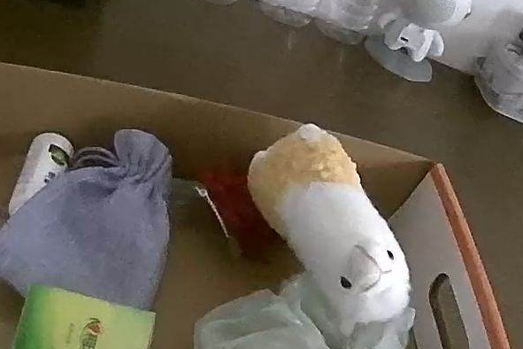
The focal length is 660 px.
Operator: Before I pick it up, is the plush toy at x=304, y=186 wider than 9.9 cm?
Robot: no
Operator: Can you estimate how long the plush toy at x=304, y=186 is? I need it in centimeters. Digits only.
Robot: 11.7
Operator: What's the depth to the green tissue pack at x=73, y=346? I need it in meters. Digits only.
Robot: 0.316
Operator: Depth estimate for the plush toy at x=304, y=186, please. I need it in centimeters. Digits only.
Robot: 35.2
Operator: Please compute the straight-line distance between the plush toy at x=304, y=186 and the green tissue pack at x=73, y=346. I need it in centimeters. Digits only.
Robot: 14.8
